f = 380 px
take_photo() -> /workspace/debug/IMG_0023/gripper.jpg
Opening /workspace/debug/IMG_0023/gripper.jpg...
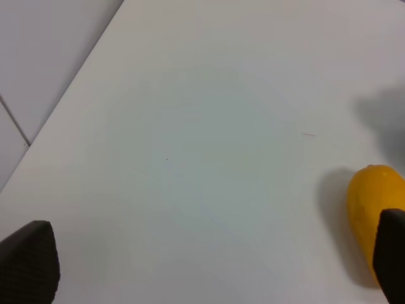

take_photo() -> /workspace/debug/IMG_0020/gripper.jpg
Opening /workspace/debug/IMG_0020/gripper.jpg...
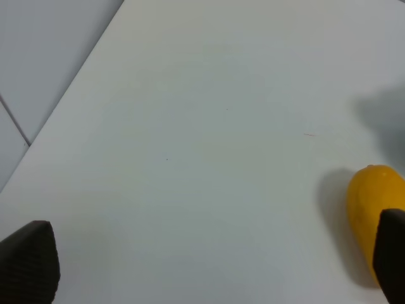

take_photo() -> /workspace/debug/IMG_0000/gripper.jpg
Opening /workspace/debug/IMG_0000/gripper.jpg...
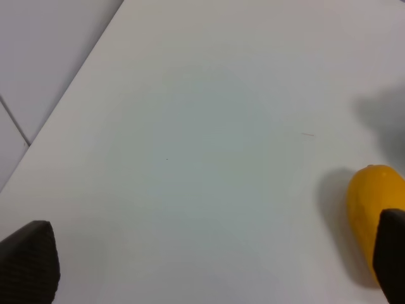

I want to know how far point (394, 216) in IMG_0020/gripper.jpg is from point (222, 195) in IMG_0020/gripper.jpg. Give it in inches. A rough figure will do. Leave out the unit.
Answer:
12
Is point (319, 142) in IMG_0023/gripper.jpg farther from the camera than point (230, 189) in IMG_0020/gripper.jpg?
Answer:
Nope
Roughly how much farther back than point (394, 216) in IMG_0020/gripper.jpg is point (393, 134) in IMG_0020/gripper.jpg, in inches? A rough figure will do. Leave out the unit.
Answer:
14
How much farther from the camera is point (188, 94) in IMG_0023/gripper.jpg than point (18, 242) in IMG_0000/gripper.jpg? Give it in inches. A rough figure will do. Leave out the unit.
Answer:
11
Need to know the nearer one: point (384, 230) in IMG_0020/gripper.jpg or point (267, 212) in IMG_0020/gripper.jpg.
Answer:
point (384, 230) in IMG_0020/gripper.jpg
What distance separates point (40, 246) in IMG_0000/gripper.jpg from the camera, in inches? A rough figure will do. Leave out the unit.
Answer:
4
